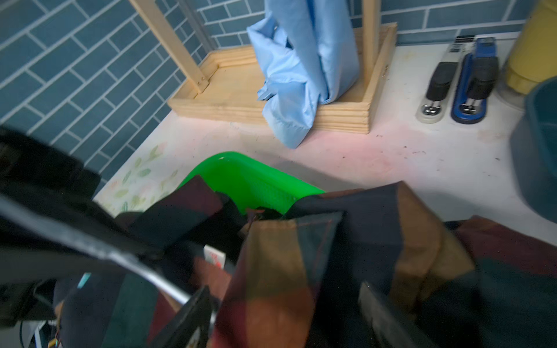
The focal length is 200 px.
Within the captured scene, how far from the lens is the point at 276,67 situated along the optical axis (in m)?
0.362

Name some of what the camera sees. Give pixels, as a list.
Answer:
- white tag [215, 256]

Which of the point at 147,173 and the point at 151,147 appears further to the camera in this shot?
the point at 151,147

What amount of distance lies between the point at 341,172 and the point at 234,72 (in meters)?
0.503

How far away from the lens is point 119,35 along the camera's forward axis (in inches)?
22.14

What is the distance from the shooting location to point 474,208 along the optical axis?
0.243 m

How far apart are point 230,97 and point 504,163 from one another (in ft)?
1.878

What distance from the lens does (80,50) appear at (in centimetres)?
51.1

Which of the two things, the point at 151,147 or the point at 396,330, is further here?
the point at 151,147

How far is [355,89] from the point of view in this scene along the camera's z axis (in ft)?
1.321

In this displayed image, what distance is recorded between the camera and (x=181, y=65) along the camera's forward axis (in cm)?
57.0

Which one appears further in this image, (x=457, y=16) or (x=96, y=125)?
(x=96, y=125)

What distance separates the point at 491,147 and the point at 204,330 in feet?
1.278

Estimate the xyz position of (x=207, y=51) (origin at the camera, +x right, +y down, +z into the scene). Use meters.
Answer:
(-0.290, -0.475, 0.774)

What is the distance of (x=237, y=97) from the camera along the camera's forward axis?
1.816 feet

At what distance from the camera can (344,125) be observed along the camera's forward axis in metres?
0.355

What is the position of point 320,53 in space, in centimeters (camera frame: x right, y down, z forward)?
(5.1, -15.1, 25.0)

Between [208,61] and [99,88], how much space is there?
0.318 metres
